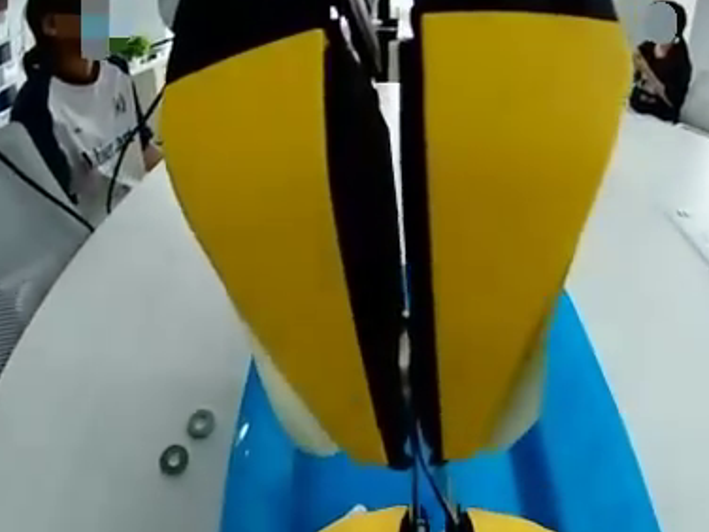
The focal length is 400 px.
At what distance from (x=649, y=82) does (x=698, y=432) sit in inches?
84.99

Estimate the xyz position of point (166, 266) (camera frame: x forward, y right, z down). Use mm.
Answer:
(276, -141, -4)

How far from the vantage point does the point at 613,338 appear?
190 mm

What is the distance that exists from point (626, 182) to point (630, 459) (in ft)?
1.278

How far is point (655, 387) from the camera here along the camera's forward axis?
6.25 inches

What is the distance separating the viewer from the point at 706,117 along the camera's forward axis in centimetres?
142.0

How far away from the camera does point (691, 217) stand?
308 millimetres

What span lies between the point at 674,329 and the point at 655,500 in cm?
12.6

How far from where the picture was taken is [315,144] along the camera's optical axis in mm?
36

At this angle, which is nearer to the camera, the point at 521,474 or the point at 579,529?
the point at 579,529

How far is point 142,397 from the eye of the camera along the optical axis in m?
0.184

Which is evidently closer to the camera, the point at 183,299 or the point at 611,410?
the point at 611,410

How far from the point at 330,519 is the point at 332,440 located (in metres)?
0.115

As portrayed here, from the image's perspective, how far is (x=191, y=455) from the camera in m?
0.157

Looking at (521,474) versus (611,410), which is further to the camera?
(521,474)

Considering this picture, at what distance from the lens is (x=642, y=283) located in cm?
22.6

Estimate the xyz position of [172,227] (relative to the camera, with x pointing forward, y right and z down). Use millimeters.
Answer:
(323, -160, -38)

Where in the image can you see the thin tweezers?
[440,498]
